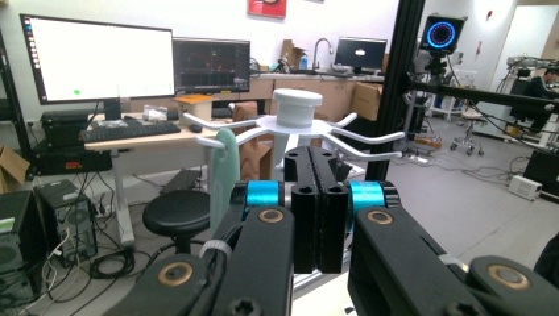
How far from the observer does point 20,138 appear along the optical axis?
7.116 feet

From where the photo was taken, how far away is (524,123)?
4.500m

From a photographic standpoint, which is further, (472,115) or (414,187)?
(472,115)

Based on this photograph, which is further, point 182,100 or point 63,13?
point 63,13

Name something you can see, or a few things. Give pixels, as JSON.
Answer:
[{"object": "pale green utensil", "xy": [224, 178]}]

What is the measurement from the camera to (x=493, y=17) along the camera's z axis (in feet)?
16.478

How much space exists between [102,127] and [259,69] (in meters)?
1.749

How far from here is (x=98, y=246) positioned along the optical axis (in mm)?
1557

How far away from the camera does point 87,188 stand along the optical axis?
2125 mm

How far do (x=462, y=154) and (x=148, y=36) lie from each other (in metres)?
3.695

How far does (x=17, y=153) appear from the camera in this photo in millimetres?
2242

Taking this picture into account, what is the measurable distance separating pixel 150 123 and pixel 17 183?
1252 millimetres

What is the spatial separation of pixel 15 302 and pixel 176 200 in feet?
2.507

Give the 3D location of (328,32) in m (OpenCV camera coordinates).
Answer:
(0.622, -1.585, 3.605)

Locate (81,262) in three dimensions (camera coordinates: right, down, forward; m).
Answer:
(-1.008, 0.535, 1.440)

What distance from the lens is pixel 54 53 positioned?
1217mm

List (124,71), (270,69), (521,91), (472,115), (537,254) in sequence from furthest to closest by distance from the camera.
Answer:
(521,91) > (472,115) > (270,69) > (537,254) > (124,71)

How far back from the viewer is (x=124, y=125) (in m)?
1.462
